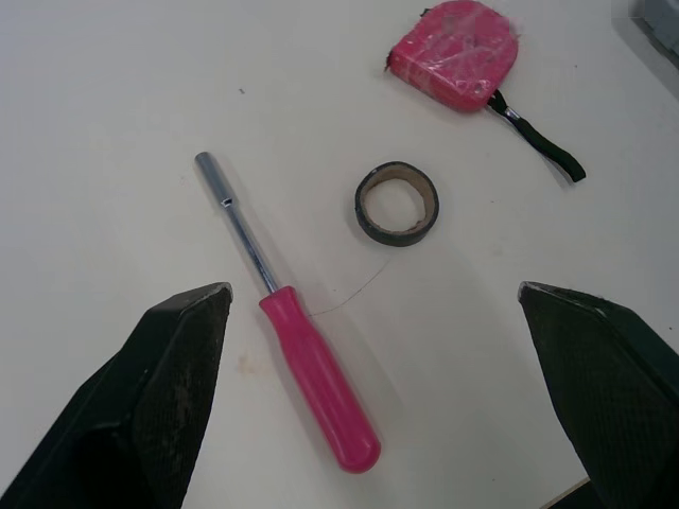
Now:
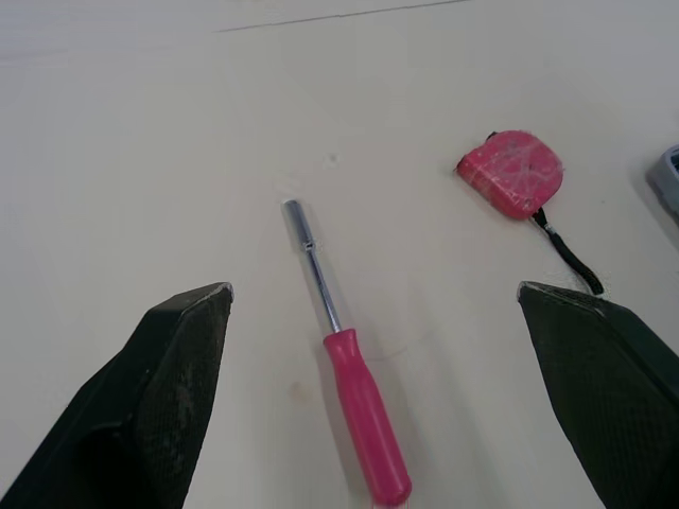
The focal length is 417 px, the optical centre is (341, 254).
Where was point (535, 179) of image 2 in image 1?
[483, 57]
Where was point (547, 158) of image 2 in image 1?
[496, 26]
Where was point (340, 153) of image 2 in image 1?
[249, 81]
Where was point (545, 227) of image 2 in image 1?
[506, 113]
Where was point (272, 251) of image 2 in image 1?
[190, 216]
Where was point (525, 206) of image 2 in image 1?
[476, 93]
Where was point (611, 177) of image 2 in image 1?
[584, 31]
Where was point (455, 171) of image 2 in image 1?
[387, 69]
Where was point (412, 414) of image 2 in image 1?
[376, 362]
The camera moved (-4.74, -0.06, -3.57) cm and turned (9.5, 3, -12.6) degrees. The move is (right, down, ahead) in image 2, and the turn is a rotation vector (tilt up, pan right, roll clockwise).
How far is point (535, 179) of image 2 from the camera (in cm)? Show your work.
Same point in image 1: (483, 57)
Lens distortion: small
With the camera's turn undone = (483, 57) rotated by (-9.5, -3, 12.6) degrees = (481, 168)
Parallax in x = 481 − 535 = -54 px
Pixels from centre = 481 − 341 = 140 px
Depth = (focal length × move right − pixels from centre × move ahead) / parallax = (417 × (-4.74) − 140 × (-3.57)) / (-54) = (-1976.58 − (-499.8)) / (-54) = -1476.78 / (-54) = 27.3 cm
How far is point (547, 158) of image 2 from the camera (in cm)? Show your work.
Same point in image 1: (496, 26)
Lens distortion: small
With the camera's turn undone = (496, 26) rotated by (-9.5, -3, 12.6) degrees = (497, 145)
Parallax in x = 497 − 547 = -50 px
Pixels from centre = 497 − 341 = 156 px
Depth = (focal length × move right − pixels from centre × move ahead) / parallax = (417 × (-4.74) − 156 × (-3.57)) / (-50) = (-1976.58 − (-556.92)) / (-50) = -1419.66 / (-50) = 28.4 cm
